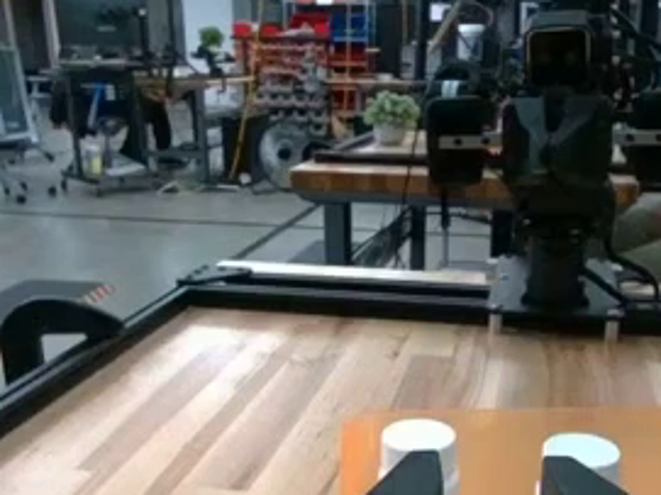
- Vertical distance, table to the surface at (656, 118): 20.2 centimetres
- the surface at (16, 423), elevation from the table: 0.0 centimetres
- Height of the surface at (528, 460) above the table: 3.8 centimetres
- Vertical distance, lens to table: 24.6 centimetres
